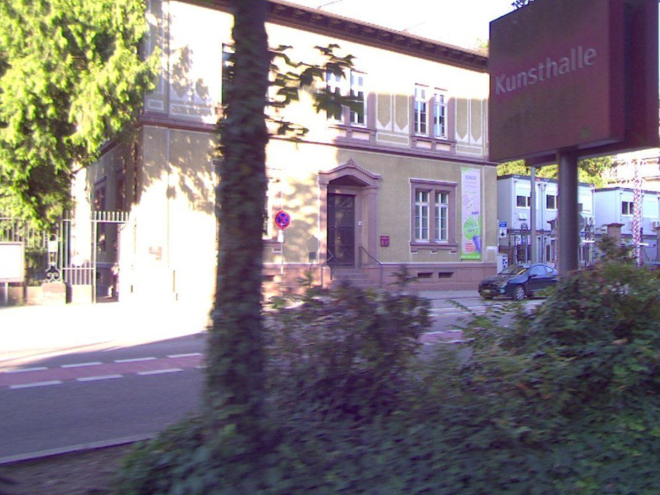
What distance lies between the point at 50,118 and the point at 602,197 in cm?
3237

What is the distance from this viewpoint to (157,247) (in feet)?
64.2

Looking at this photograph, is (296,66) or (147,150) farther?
(147,150)

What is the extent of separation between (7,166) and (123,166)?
4774 mm

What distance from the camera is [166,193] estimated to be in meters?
19.8

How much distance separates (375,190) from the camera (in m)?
24.4

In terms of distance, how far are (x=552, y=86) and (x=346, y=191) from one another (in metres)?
19.9

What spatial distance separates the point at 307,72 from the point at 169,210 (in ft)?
58.3

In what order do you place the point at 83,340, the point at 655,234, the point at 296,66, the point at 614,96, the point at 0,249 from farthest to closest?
the point at 655,234 → the point at 0,249 → the point at 83,340 → the point at 614,96 → the point at 296,66

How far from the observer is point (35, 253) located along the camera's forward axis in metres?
19.0

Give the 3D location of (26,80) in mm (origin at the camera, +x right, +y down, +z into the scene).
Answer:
(-7370, -3921, 14560)

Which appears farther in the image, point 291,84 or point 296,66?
point 296,66

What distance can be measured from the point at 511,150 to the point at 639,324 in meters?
1.74

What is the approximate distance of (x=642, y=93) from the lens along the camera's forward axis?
457cm

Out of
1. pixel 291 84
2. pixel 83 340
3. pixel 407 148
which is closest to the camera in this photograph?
pixel 291 84

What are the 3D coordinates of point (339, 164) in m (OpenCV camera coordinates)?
(0.39, -3.15, 23.30)

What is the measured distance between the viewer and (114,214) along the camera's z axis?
75.1 ft

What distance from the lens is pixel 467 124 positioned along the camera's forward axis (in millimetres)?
27134

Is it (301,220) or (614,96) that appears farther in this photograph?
(301,220)

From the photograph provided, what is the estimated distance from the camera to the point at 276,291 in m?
3.90

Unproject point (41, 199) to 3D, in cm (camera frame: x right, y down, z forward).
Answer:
(-879, -141, 1826)

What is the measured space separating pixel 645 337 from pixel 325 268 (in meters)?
18.5

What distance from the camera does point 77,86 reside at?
14.9 meters
